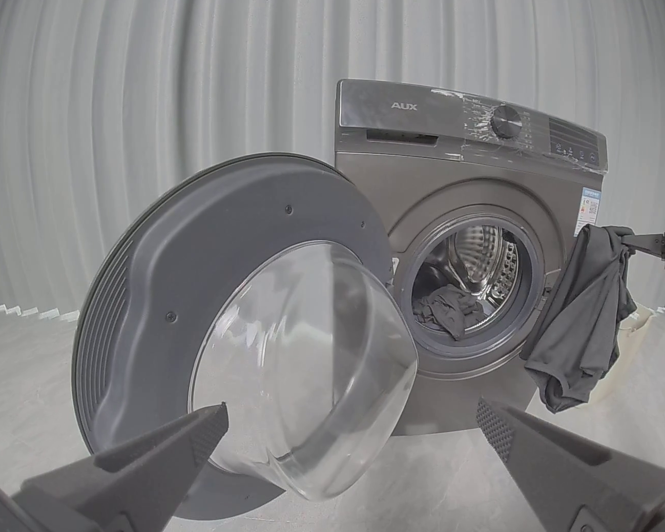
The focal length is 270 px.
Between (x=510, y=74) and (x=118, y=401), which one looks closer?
(x=118, y=401)

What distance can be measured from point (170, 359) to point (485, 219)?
0.520 m

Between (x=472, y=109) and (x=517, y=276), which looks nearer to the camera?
(x=472, y=109)

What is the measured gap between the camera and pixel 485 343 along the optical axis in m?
0.555

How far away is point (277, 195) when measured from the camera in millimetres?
216

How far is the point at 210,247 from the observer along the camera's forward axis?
0.592ft

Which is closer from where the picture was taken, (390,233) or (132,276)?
(132,276)

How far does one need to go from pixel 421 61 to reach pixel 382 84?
2.143ft

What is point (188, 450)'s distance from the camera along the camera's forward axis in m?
0.070

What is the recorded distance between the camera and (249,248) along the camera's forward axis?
20.8 centimetres

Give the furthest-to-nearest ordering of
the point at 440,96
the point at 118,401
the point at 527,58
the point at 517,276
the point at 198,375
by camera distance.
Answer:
the point at 527,58, the point at 517,276, the point at 440,96, the point at 198,375, the point at 118,401

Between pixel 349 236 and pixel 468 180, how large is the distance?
27.9cm

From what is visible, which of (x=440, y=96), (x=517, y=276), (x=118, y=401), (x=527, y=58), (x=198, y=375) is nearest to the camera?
(x=118, y=401)

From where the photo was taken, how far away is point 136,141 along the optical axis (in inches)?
32.95

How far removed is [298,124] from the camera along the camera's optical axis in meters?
0.889

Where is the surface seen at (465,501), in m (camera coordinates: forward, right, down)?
(0.461, 0.316, 0.572)

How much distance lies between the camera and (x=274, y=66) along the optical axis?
798mm

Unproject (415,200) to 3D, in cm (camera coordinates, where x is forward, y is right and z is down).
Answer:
(44.9, 14.4, -11.7)

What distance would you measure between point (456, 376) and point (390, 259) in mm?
383

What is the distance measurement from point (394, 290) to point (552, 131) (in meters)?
0.451

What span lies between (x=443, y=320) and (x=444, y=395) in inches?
7.80

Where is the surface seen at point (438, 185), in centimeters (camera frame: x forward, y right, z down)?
(43.6, 18.5, -14.3)

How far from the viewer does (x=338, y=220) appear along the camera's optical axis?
11.49 inches
